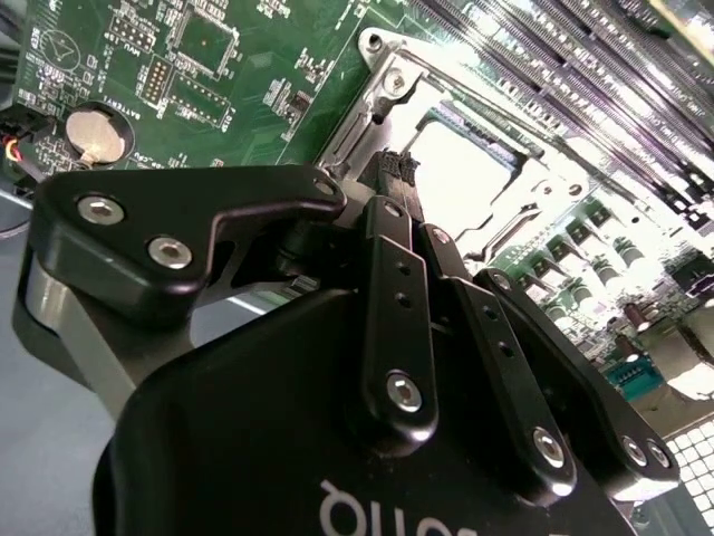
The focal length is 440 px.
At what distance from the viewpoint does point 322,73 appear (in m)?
0.146

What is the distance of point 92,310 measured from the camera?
71mm

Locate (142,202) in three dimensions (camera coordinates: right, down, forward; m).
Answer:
(-0.038, -0.011, 0.079)

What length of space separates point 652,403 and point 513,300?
0.157 m

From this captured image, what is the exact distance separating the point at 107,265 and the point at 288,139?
10.4 centimetres

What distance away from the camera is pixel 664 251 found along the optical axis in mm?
187

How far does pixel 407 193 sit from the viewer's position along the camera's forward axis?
5.70 inches

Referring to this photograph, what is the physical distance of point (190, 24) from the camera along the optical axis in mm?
138

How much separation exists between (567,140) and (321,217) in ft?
0.329

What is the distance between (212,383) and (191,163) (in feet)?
0.410

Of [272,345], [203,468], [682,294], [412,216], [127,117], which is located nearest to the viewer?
[203,468]

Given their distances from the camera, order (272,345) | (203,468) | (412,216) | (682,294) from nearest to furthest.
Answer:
1. (203,468)
2. (272,345)
3. (412,216)
4. (682,294)

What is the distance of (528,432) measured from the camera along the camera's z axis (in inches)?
2.88

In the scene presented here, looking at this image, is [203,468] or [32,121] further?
[32,121]

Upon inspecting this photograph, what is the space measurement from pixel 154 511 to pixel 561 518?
63 mm

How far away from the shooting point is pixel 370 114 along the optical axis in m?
0.149

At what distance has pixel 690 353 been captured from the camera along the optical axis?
19.3cm

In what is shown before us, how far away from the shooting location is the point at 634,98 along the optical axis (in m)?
0.147

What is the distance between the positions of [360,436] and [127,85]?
5.68 inches

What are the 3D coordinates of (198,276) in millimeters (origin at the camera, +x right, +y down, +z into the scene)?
(-26, 2, 73)

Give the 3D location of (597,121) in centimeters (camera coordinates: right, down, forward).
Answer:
(8.4, -5.0, 15.2)

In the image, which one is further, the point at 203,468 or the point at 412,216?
the point at 412,216

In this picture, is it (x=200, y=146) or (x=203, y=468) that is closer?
(x=203, y=468)
